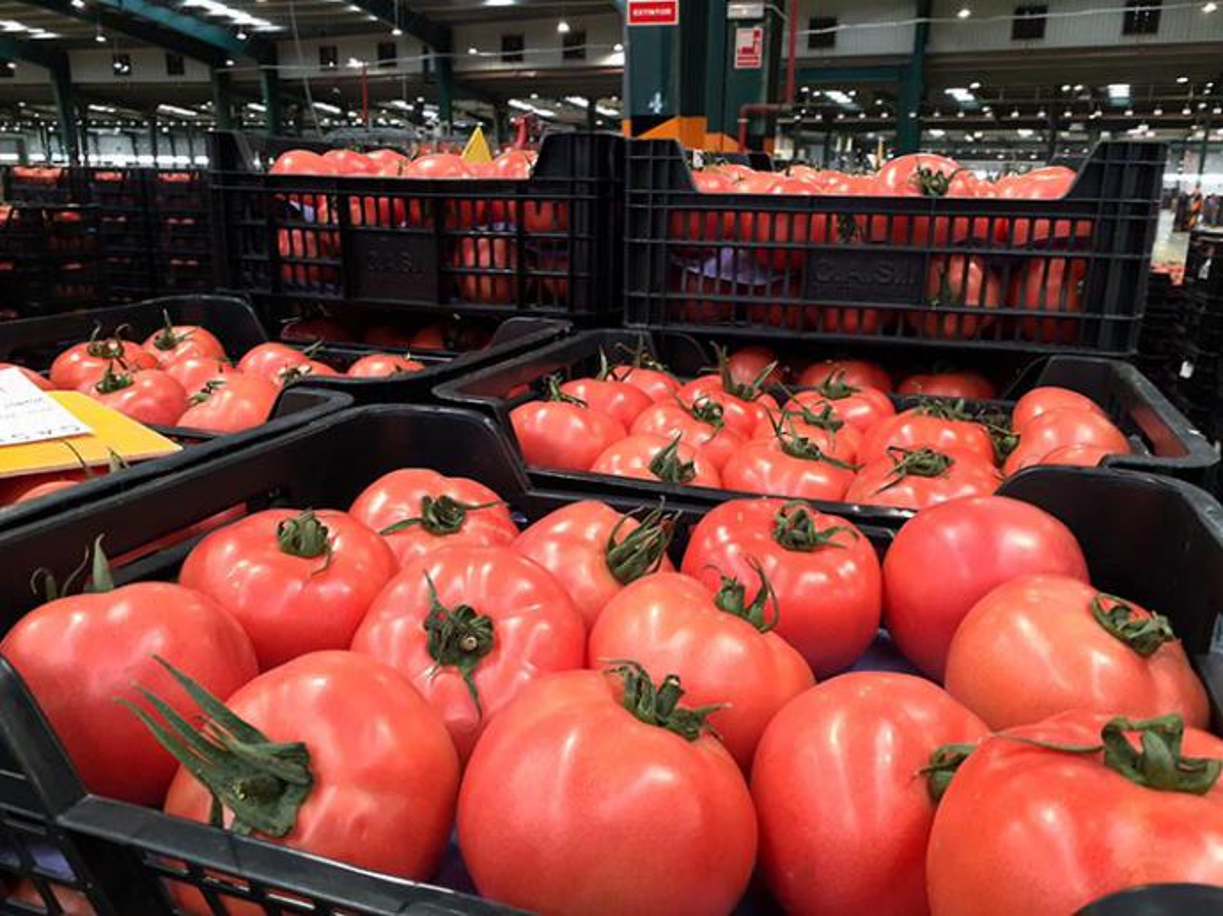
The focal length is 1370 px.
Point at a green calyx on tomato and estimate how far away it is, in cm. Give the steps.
Position in the image: (233, 760)
Edge pixels: (137, 686), (296, 815)
Apparent size = sqrt((296 - 137)^2 + (815 - 686)^2) = 205 px
Physical size ≈ 6.0 cm
Depth = focal length * physical size / apparent size = 1370 * 6.0 / 205 = 40.1 cm
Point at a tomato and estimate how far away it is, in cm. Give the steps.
Position in the image: (342, 769)
Edge pixels: (179, 769), (456, 769)
Apparent size = 456 - 179 = 277 px
Physical size ≈ 8.4 cm
Depth = focal length * physical size / apparent size = 1370 * 8.4 / 277 = 41.5 cm
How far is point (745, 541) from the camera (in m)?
0.57
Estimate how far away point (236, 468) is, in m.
0.60
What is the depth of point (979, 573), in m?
0.55
